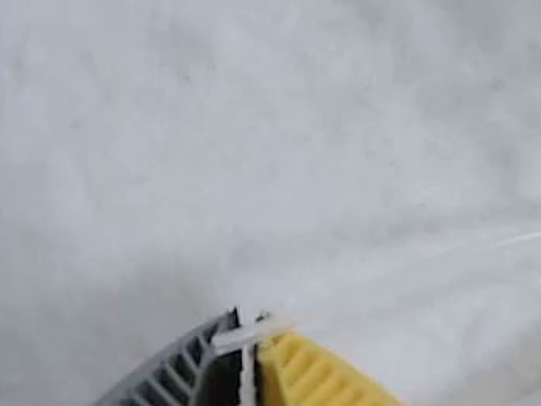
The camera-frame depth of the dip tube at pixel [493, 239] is 5.4 in.
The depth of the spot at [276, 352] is 4.7 in.
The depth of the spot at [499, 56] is 5.5 in.
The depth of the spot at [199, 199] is 5.5 in.
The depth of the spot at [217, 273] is 5.5 in.
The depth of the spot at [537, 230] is 5.4 in.
